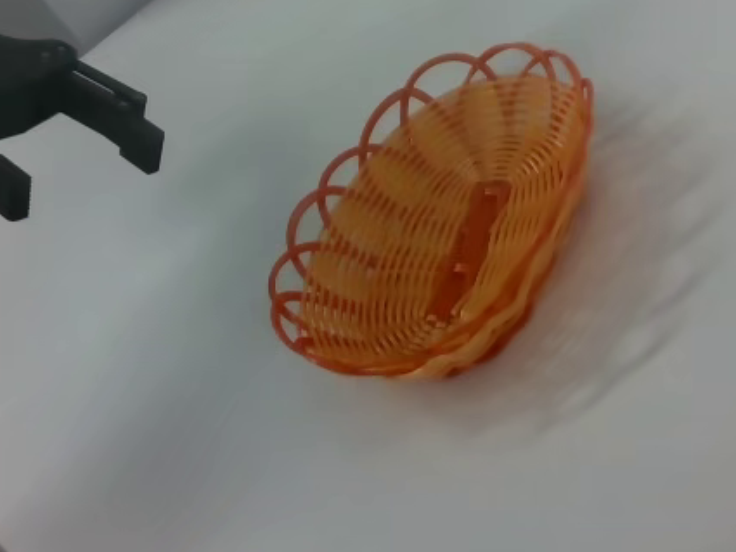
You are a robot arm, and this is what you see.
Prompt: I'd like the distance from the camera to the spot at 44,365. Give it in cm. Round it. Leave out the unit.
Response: 57

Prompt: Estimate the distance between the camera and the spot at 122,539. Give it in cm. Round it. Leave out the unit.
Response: 45

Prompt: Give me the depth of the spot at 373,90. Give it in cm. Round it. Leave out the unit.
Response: 58

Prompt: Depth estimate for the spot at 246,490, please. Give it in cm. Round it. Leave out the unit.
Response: 43

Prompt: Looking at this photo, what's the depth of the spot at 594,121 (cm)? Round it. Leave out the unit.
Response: 46

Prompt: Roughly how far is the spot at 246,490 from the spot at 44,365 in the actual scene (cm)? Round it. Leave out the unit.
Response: 19

